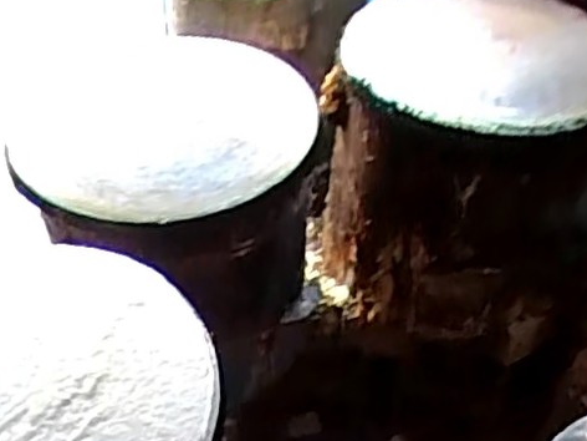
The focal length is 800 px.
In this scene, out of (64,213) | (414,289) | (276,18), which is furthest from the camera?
(276,18)

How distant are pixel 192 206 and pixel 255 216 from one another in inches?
3.59

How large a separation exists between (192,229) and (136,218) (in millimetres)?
66

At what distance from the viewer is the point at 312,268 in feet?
4.88

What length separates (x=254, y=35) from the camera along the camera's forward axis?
1.50 meters

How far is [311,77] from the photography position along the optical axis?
5.643 feet

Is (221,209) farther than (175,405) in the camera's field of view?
Yes

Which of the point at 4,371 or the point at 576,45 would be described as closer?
the point at 4,371

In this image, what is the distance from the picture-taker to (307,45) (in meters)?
1.61

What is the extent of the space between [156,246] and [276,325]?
294 millimetres

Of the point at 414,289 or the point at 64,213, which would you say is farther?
the point at 414,289

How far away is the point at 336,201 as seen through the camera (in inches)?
53.76

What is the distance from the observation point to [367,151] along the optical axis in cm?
117.9

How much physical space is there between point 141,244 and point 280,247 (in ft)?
0.71

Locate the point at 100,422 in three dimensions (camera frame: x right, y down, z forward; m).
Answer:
(-0.169, 0.177, 0.685)

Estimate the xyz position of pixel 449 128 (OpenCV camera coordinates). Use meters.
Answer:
(0.205, -0.120, 1.090)

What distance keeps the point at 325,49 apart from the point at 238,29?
25.2 centimetres

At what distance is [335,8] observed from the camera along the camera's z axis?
5.260 feet

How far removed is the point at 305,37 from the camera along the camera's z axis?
1.58 meters

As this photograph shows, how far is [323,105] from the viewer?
1.27m

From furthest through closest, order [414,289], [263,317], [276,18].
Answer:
[276,18] > [414,289] > [263,317]

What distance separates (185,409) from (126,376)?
64 millimetres

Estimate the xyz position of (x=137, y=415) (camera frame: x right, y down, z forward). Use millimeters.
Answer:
(-139, 173, 697)
